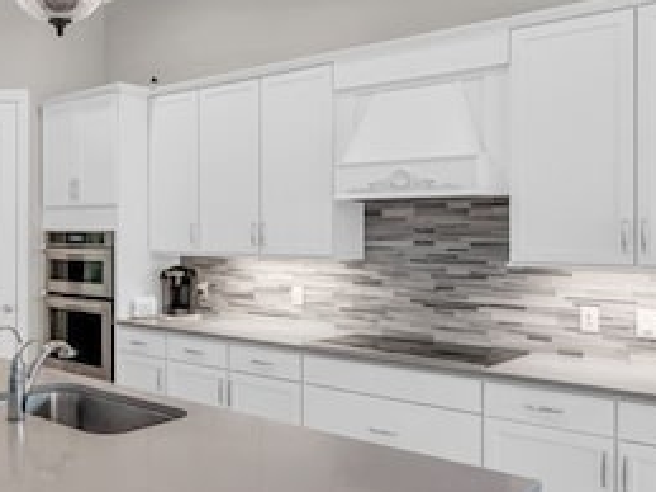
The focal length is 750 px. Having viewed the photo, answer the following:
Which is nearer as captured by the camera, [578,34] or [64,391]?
[64,391]

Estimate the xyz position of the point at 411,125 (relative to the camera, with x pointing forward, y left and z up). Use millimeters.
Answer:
(3644, -355, 559)

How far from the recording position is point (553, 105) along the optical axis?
3304 millimetres

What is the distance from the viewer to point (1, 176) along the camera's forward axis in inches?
186

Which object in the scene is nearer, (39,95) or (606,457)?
(606,457)

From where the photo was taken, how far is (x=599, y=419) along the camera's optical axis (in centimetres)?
297

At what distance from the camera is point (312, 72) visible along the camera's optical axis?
3.95 metres

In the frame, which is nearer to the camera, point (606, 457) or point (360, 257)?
point (606, 457)

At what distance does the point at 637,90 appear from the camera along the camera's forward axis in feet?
10.3

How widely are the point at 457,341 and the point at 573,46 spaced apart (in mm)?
1434

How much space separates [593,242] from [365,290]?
1270 millimetres

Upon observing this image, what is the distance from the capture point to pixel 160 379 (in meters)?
4.17

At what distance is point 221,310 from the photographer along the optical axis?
15.4ft

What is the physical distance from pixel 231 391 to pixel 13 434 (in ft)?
6.83

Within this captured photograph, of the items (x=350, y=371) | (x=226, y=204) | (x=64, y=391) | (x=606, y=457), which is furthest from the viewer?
(x=226, y=204)

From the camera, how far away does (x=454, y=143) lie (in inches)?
139

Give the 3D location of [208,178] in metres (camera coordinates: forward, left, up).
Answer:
(4.34, 0.71, 0.39)

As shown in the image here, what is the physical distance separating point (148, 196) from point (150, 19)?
1341mm

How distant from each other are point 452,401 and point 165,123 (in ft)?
7.86

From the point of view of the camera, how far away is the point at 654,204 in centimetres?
312

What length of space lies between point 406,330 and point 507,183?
974mm

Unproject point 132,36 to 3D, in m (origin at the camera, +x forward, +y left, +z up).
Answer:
(5.16, 1.39, 1.50)

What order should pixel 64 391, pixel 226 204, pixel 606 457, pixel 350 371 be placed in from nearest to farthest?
1. pixel 64 391
2. pixel 606 457
3. pixel 350 371
4. pixel 226 204
